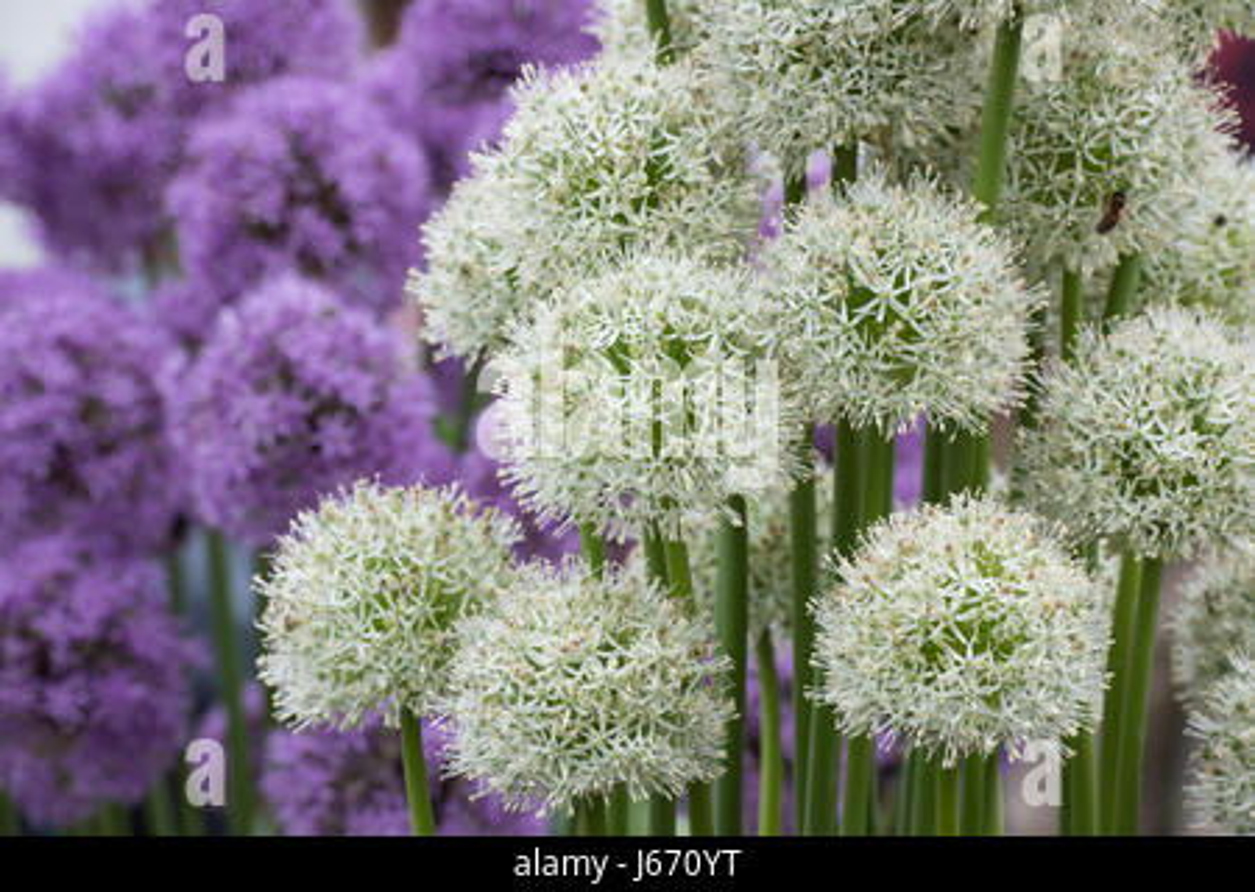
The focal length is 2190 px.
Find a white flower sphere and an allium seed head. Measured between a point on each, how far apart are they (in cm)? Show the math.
White flower sphere: at (581, 196), depth ≈ 81.9 cm
Allium seed head: at (642, 400), depth ≈ 76.1 cm
Difference in the image plane ≈ 8.1 cm
Depth difference = 81.9 - 76.1 = 5.8 cm
Straight-line distance = √(difference in the image plane² + depth difference²) = √(8.1² + 5.8²) = 10.0 cm
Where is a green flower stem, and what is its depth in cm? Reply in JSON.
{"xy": [801, 617], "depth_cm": 88.7}
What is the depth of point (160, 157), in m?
1.108
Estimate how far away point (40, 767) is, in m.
1.057
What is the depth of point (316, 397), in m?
1.013
